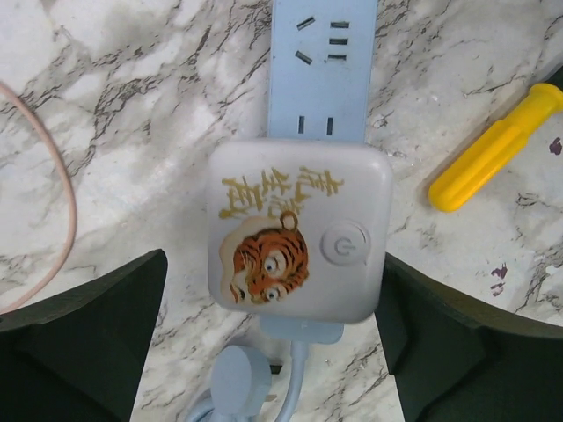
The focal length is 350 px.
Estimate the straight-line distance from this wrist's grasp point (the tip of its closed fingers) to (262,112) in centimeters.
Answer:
7.8

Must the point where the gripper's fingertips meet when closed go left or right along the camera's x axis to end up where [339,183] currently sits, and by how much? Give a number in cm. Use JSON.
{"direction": "right", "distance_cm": 2.3}

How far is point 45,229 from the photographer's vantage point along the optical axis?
186 mm

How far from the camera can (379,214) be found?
103 mm

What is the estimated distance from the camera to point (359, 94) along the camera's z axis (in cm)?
15.0

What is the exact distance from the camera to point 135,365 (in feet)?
0.39

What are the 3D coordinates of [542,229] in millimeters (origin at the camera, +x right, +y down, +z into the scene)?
(156, 8, 206)

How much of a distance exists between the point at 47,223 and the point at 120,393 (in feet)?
0.40

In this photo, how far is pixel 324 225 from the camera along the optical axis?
0.340ft

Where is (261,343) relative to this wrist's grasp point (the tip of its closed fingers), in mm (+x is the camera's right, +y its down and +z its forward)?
(-7, 60, 62)

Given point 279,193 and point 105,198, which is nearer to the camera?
point 279,193

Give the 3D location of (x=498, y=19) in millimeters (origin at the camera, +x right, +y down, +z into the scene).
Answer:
(111, -101, 177)

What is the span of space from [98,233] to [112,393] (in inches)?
4.27

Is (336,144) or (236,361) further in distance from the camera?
(236,361)

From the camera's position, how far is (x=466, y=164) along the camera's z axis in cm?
18.1

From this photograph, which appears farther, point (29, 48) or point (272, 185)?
point (29, 48)

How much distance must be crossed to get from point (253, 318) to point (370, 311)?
110 mm

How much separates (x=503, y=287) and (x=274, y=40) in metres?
0.20

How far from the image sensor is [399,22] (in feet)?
0.57

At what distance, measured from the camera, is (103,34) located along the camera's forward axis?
0.544ft

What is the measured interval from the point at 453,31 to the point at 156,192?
0.18 m

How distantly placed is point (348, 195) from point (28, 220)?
17.8 cm

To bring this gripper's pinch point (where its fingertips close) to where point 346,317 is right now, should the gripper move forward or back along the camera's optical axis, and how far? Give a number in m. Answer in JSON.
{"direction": "back", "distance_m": 0.037}

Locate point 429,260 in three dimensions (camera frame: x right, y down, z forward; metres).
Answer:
(0.087, 0.027, 0.206)

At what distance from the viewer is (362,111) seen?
0.497 feet
